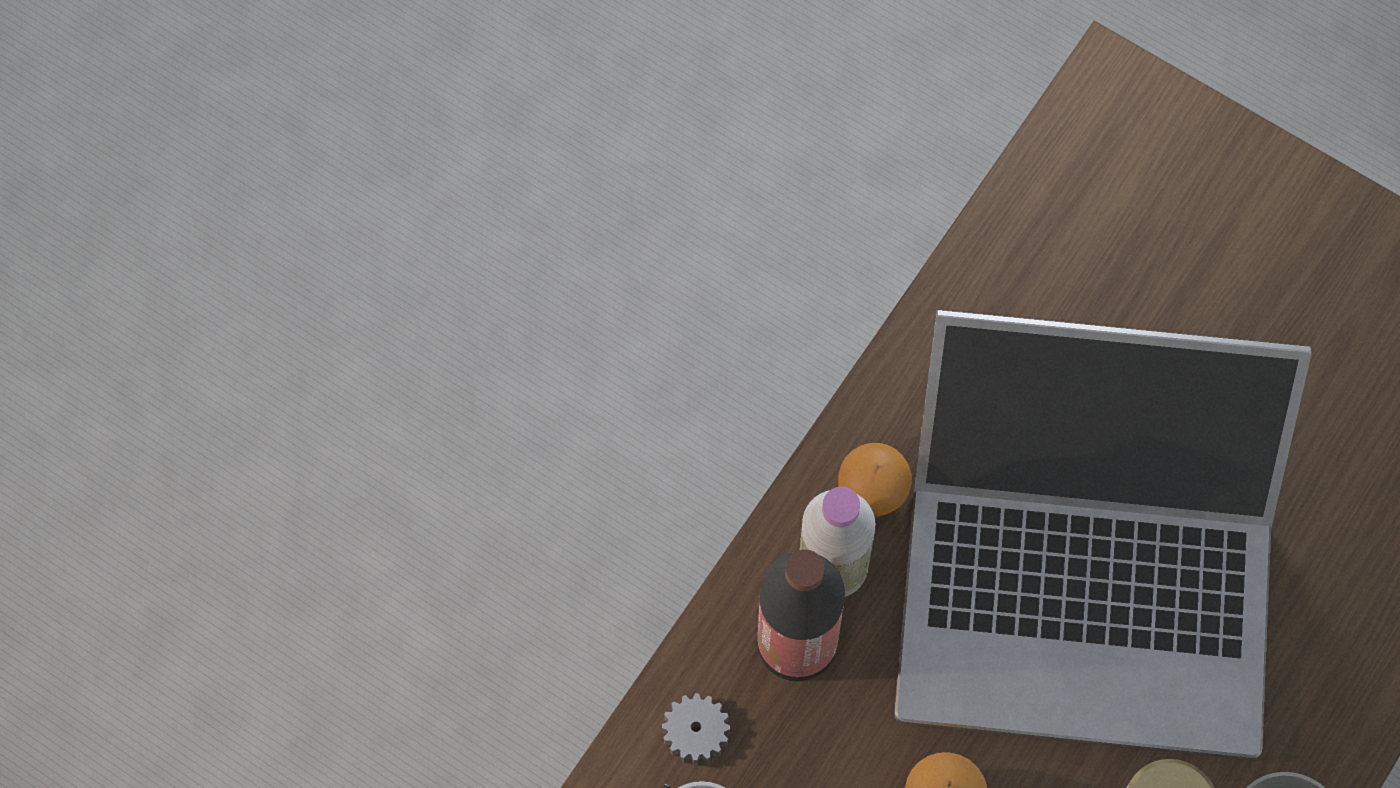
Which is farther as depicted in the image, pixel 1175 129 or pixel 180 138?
pixel 180 138

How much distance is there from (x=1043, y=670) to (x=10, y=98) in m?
1.529

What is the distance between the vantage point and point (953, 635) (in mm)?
2437

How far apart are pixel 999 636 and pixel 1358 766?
1.032 feet

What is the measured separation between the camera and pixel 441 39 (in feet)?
11.049

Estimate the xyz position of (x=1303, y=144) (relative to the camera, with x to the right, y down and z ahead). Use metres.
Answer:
(0.542, -0.224, 2.609)

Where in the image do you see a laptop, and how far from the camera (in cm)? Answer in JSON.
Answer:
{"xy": [1095, 534], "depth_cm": 246.7}

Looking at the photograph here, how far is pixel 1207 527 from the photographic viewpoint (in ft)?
8.102

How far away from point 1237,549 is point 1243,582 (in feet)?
0.096

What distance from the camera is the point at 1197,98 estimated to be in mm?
2625

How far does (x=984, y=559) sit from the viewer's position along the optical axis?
8.068 ft

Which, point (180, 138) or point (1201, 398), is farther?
point (180, 138)

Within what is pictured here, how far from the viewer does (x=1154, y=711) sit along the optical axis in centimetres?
241.3

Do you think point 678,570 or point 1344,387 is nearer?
point 1344,387

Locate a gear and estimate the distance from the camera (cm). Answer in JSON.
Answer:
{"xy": [692, 739], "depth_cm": 240.1}

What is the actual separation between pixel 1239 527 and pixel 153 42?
1.508m

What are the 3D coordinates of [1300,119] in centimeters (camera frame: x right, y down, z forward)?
(68.9, -31.5, 332.8)

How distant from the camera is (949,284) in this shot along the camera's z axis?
2.562 meters

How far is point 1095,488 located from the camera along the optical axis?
8.075 ft
